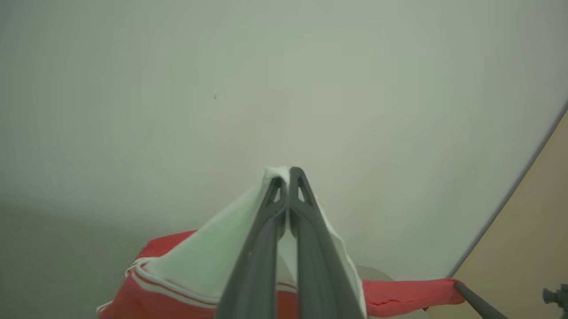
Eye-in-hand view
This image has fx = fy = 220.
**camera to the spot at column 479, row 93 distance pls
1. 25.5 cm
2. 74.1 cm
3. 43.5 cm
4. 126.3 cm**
2. 74.1 cm

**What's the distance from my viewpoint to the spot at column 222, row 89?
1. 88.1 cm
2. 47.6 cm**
2. 47.6 cm

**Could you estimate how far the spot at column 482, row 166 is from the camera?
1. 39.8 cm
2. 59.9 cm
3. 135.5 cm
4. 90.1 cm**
4. 90.1 cm

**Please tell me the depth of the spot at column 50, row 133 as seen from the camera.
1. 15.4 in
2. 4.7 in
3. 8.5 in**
1. 15.4 in

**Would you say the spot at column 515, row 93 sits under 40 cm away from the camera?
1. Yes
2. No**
2. No

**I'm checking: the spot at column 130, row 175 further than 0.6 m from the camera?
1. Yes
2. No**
2. No

